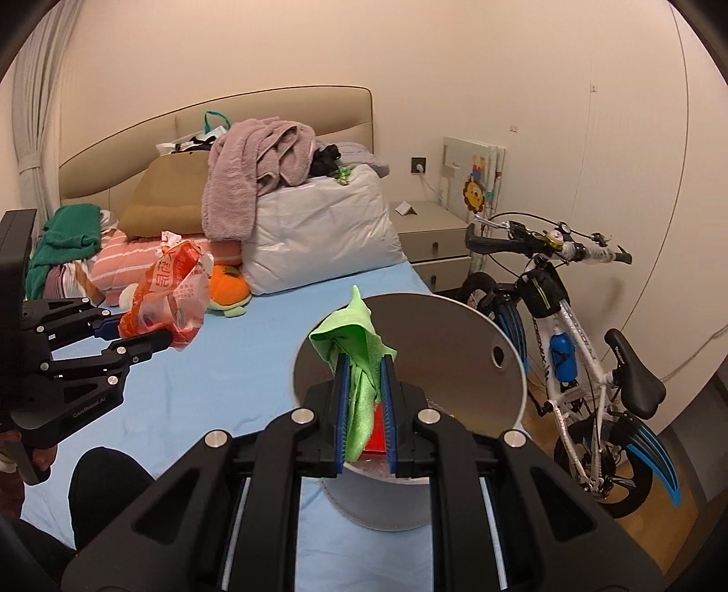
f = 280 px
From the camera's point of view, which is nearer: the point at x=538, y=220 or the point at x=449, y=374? Of the point at x=538, y=220 and the point at x=449, y=374, the lower depth value goes to the point at x=449, y=374.
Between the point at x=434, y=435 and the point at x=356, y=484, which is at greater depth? Between the point at x=434, y=435 and the point at x=356, y=484, the object deeper in the scene is the point at x=356, y=484.
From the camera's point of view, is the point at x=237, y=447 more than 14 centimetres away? No
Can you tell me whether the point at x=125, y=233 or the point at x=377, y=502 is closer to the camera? Comparing how far the point at x=125, y=233 and the point at x=377, y=502 are from the camera, the nearer is the point at x=377, y=502.
